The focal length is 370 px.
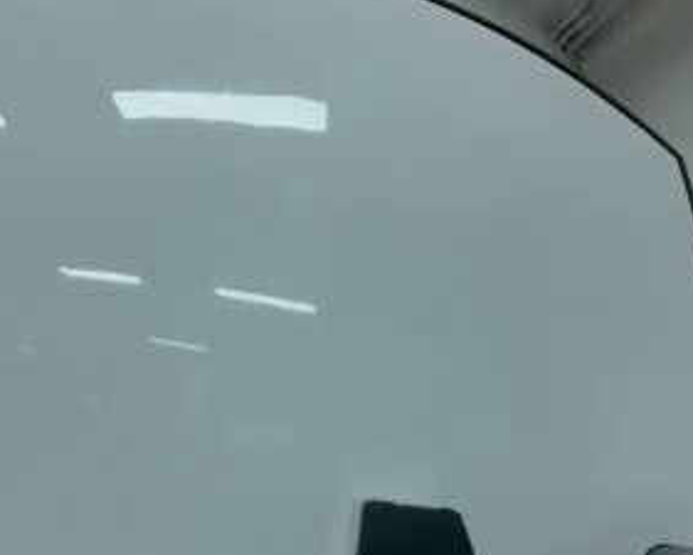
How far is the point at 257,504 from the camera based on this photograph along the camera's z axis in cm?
17.3

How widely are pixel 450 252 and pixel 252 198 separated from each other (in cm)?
14.3

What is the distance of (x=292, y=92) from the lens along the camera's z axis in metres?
0.309

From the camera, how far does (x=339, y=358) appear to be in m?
0.222

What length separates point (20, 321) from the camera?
0.609 feet

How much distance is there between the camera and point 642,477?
0.248 meters

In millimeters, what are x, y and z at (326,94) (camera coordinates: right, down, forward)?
(-16, -152, 317)

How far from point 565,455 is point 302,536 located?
20.7 centimetres

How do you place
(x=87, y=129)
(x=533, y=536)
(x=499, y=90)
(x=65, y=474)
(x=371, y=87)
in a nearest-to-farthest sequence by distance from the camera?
1. (x=65, y=474)
2. (x=533, y=536)
3. (x=87, y=129)
4. (x=371, y=87)
5. (x=499, y=90)

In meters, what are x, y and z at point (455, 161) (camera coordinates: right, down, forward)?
(0.090, -0.101, 0.322)

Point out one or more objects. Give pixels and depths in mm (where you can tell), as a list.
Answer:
- eraser (415, 551)
- whiteboard (205, 324): 211 mm

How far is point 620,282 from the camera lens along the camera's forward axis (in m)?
0.331

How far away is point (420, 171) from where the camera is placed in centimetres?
30.5

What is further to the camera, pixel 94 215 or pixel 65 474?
pixel 94 215

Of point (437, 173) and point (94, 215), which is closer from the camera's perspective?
point (94, 215)

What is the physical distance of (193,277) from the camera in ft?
0.729

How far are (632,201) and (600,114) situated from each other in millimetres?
143

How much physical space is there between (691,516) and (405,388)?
368 millimetres
